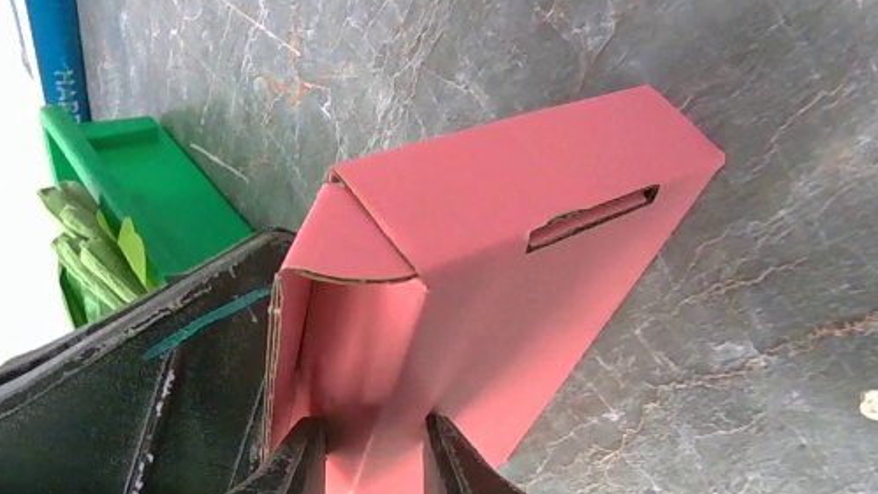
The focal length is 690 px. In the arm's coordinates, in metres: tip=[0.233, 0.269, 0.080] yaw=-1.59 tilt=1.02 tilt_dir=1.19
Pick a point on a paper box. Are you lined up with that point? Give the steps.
Paper box: at (460, 266)
Going straight down, the gripper lands at: (393, 426)
Error right in the image: about 0.023 m
Error up in the image: about 0.049 m
Image right, in the arm's axes = (cos(yaw), sin(yaw)) = (cos(-1.59), sin(-1.59)) = (-0.019, -1.000)
Image up, in the arm's axes = (-sin(yaw), cos(yaw)) = (1.000, -0.019)
Move = error right * image right + error up * image up = 0.023 * (-0.019, -1.000) + 0.049 * (1.000, -0.019) = (0.049, -0.024) m
Target = tip + move = (0.233, 0.269) + (0.049, -0.024) = (0.282, 0.245) m
Distance to move = sqrt(0.049^2 + (-0.024)^2) = 0.055 m
Lined up (within 0.02 m)? 0.055 >= 0.02, so no
